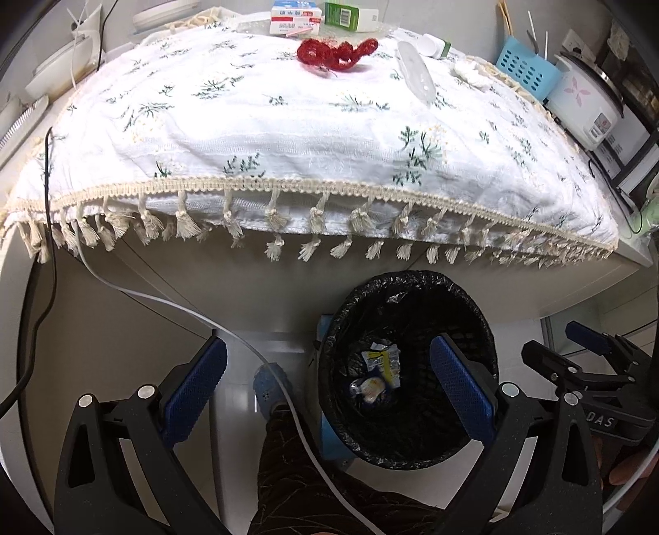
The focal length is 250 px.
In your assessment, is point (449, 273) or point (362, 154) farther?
point (449, 273)

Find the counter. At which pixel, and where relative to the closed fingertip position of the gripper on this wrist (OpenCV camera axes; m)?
[330,136], offset (0.002, -0.113, 0.003)

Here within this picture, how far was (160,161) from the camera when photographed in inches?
4.78

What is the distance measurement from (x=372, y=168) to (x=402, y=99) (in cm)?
8.6

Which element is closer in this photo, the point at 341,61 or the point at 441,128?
the point at 441,128

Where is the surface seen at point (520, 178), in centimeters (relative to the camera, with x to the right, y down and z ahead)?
(15.8, -7.6, 15.3)

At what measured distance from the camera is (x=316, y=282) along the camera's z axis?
0.39 metres

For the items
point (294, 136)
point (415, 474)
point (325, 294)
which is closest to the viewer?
point (294, 136)

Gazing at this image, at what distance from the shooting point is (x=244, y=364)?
848 millimetres

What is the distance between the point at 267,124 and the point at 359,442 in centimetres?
32.9

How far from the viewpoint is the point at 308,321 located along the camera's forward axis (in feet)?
2.21

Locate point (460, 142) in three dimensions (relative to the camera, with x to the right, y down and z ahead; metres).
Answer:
(0.096, -0.092, 0.147)

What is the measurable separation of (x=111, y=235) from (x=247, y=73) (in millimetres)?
176

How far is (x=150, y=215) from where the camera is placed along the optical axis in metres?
0.14

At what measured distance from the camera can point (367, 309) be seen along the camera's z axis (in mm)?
358

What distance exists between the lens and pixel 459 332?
0.39 meters

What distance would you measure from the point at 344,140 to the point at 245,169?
2.38 inches

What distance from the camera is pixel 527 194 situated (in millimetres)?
158
